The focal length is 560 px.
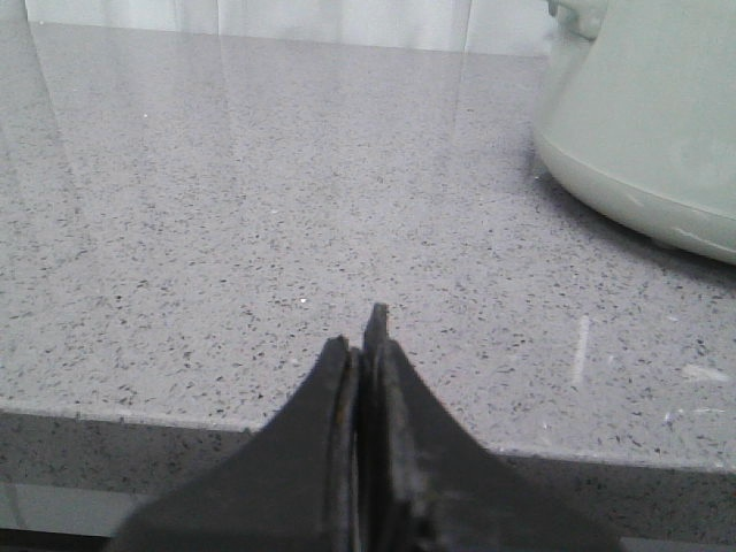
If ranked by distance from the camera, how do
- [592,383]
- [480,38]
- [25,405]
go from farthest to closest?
[480,38] > [592,383] > [25,405]

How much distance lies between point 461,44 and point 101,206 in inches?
21.92

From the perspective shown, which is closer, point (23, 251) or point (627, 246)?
point (23, 251)

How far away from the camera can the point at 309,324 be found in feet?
0.753

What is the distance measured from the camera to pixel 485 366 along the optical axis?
213 millimetres

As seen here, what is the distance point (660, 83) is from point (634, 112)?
0.017 m

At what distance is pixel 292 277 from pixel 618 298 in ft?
0.486

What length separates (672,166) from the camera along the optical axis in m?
0.256

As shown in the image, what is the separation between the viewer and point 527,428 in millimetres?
188

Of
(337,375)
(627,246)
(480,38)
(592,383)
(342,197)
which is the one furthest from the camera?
(480,38)

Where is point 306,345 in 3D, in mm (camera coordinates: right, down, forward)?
(-24, 37, 219)

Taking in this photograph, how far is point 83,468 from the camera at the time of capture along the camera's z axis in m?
0.193

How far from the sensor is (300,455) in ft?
0.222

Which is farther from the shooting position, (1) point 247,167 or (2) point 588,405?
(1) point 247,167

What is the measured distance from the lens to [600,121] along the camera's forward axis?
0.923 ft

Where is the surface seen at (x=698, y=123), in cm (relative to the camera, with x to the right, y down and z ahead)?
(14.1, -5.4, 24.4)

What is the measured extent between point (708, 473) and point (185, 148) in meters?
0.348

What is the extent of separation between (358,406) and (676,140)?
8.53 inches

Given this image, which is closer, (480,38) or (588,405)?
(588,405)

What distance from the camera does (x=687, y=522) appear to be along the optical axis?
18.5cm

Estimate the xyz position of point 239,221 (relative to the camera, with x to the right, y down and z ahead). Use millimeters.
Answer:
(-70, -16, 305)

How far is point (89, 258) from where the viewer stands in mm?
266

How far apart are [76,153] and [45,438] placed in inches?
9.55
